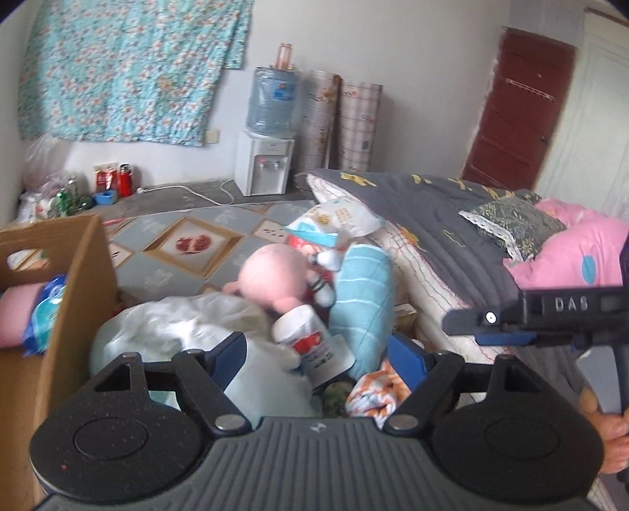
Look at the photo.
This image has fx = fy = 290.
**If you stretched a string from the upright teal towel roll near (365, 291) straight to the spot at pixel (87, 135), how long would it be?
(a) 1.727 m
(b) 1.036 m**
(a)

**If you stretched a string from the red-and-white printed packet near (310, 337) straight to the spot at pixel (238, 492), how long would it be?
(a) 0.222 m
(b) 0.145 m
(c) 0.341 m
(d) 0.095 m**
(a)

**If you stretched a string from the bed near (444, 219) straight to the floral cloth near (125, 66), how long would it be?
(a) 1.658 m
(b) 15.870 m
(c) 7.474 m
(d) 3.520 m**
(a)

**If you stretched a string from the cardboard box near (74, 283) straight to the spot at pixel (307, 491), how long would it be?
(a) 0.261 m
(b) 0.153 m
(c) 0.052 m
(d) 0.089 m**
(a)

**If you stretched a string from the white crumpled bag near (177, 322) straight to the pink plush toy near (274, 279), how long would it be?
(a) 0.136 m
(b) 0.076 m
(c) 0.042 m
(d) 0.024 m**
(a)

**If you stretched a string from the spot at pixel (203, 271) straight to the spot at pixel (235, 197), how long would it be?
(a) 0.716 m
(b) 0.397 m
(c) 1.290 m**
(c)

**Check whether the cardboard box near (74, 283) lies at a greater depth than the upright teal towel roll near (365, 291).
(a) Yes
(b) No**
(b)

